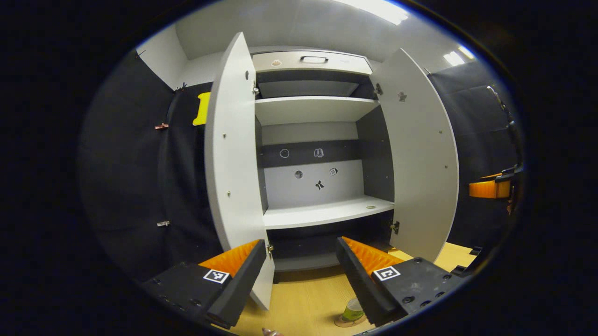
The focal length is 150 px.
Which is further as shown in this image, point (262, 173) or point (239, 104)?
point (262, 173)

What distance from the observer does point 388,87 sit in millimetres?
385

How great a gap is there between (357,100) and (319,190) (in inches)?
19.71

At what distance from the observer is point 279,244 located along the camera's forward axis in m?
0.618

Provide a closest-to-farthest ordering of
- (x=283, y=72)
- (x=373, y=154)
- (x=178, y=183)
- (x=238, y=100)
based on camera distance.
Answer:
(x=238, y=100) → (x=283, y=72) → (x=373, y=154) → (x=178, y=183)

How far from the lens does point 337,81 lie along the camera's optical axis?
55.3 centimetres

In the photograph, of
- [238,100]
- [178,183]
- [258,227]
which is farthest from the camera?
[178,183]

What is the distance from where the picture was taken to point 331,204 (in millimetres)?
642

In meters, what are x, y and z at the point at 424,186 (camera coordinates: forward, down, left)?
(0.312, 0.055, -0.364)

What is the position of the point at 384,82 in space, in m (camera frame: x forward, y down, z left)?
(0.396, -0.364, -0.319)

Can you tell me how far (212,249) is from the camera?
0.782 metres

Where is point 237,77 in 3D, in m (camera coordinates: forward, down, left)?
(0.259, -0.237, 0.137)

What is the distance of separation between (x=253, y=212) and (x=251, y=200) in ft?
0.114

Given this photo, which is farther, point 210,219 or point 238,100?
point 210,219

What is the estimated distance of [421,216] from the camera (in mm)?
318

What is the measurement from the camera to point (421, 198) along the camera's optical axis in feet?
1.068

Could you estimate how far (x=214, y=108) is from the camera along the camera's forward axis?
0.177 meters

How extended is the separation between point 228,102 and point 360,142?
67.4 centimetres

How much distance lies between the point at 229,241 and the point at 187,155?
2.885 feet

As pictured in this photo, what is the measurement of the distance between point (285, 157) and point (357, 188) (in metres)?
0.418

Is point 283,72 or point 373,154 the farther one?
point 373,154

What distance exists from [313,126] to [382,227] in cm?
63.4

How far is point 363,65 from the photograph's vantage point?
1.527 feet
